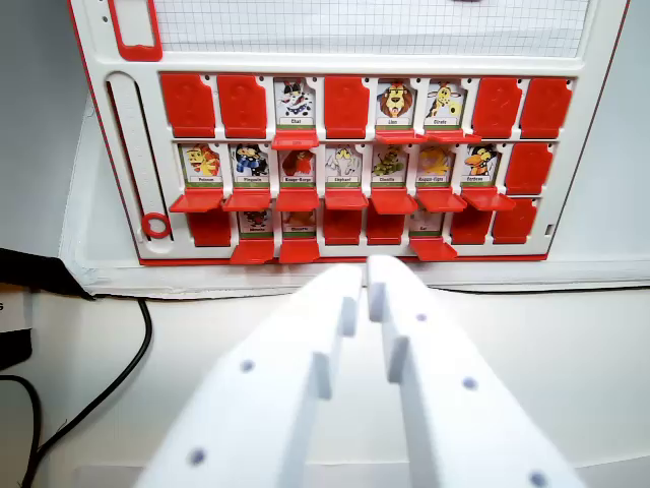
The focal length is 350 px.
In camera coordinates, the surface at [177, 317] has a depth of 271 mm.
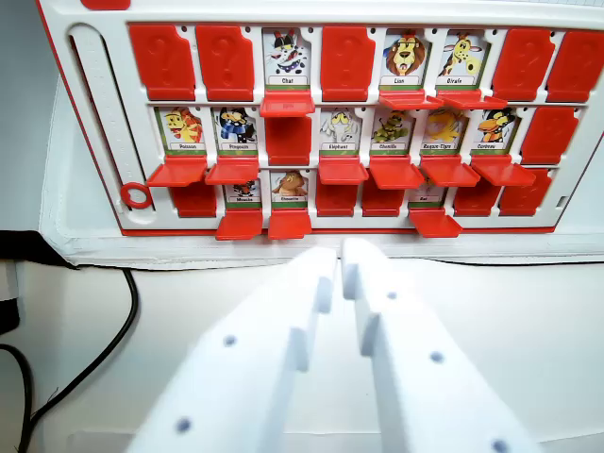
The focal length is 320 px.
In camera coordinates, the surface at [347, 179] has a depth of 181 mm.
